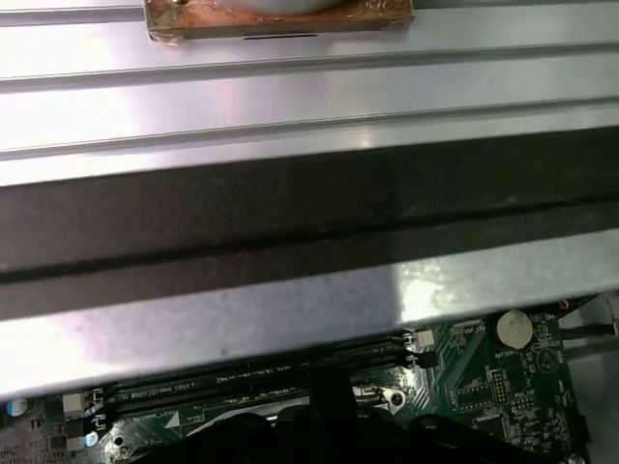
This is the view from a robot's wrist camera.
Prompt: Point <15, 127> and point <410, 65>: which is further from the camera? Answer in a sentence.
Response: In terms of distance to the camera, between point <15, 127> and point <410, 65> the larger belongs to point <410, 65>.

Prompt: Point <558, 311> and point <181, 428>: which is further from the camera? Answer in a sentence.
Response: In terms of distance to the camera, between point <558, 311> and point <181, 428> the larger belongs to point <558, 311>.

Prompt: Point <467, 402> and point <490, 100>: which is further from the camera? Answer in a sentence.
Response: In terms of distance to the camera, between point <467, 402> and point <490, 100> the larger belongs to point <490, 100>.

Prompt: Let me know the depth of point <385, 41>. Answer in a sentence.
Response: Point <385, 41> lies at roughly 0.234 metres from the camera.

Prompt: What's the distance between point <490, 100> and point <467, 402>? Answer in a sentence.
Response: The Euclidean distance from point <490, 100> to point <467, 402> measures 0.180 metres.

Prompt: Distance from point <410, 65> to point <15, 127>? Answer in a sentence.
Response: Point <15, 127> and point <410, 65> sit about 0.225 metres from each other.

